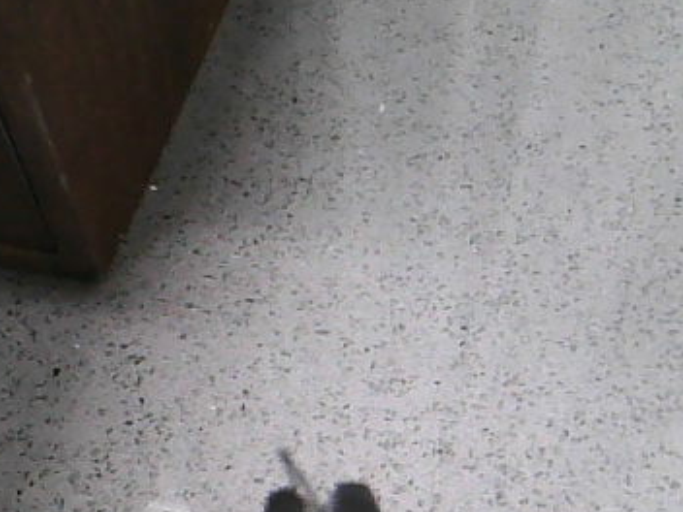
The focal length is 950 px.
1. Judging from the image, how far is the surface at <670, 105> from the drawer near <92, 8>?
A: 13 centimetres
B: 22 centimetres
B
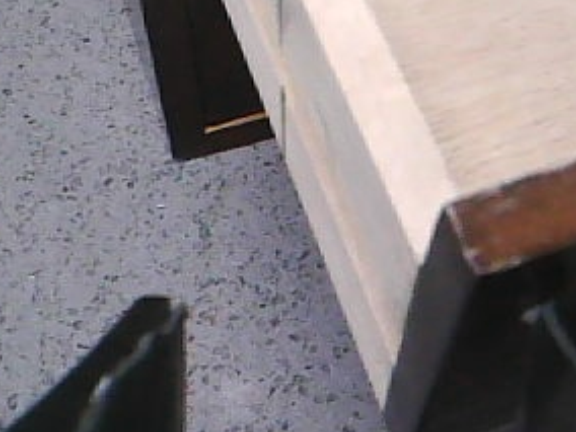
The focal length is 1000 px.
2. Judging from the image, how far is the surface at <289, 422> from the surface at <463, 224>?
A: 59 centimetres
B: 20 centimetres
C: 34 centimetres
B
